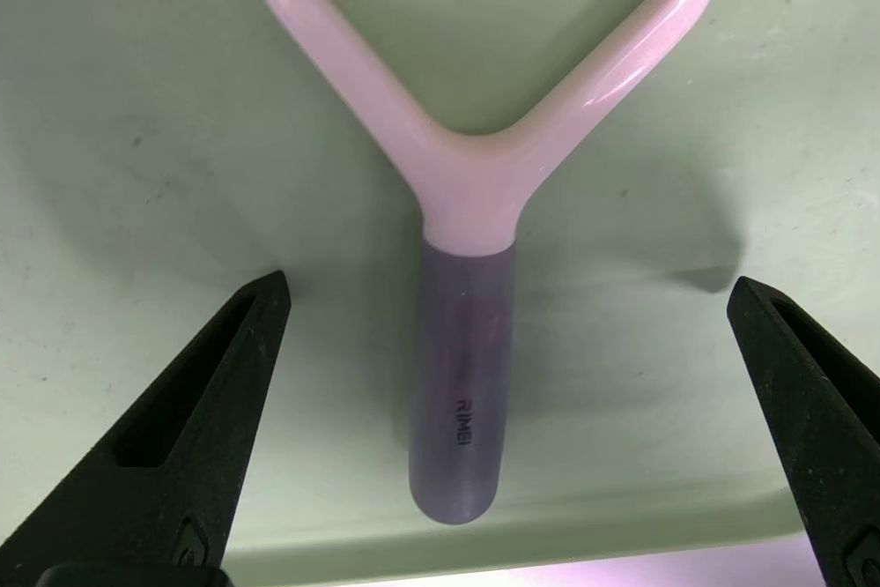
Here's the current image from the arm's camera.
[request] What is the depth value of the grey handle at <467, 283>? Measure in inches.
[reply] About 4.2 in.
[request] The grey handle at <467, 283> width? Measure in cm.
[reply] About 2.0 cm.
